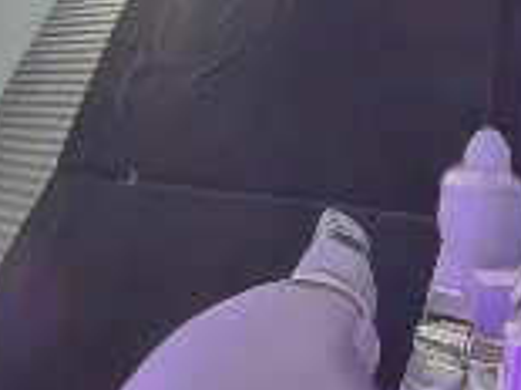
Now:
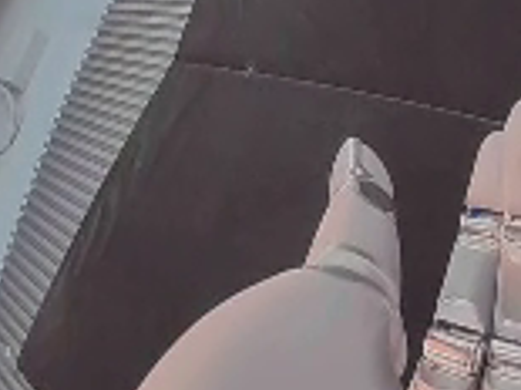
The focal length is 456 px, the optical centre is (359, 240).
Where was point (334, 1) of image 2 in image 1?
[211, 113]
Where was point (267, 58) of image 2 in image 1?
[147, 170]
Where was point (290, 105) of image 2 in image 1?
[171, 213]
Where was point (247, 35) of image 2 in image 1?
[127, 148]
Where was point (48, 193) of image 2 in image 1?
out of view
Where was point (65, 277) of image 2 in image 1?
out of view
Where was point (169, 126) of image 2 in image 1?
[50, 239]
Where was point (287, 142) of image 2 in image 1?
[169, 249]
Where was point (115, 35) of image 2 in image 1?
out of view
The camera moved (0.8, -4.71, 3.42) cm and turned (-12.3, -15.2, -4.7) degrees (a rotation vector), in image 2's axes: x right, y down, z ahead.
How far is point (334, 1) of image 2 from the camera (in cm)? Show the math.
Same point in image 1: (211, 113)
Lens distortion: too large to triangulate
Depth by eye ≈ 94.3 cm
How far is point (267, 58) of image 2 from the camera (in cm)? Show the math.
Same point in image 1: (147, 170)
Lens distortion: too large to triangulate
Depth by eye ≈ 97.7 cm
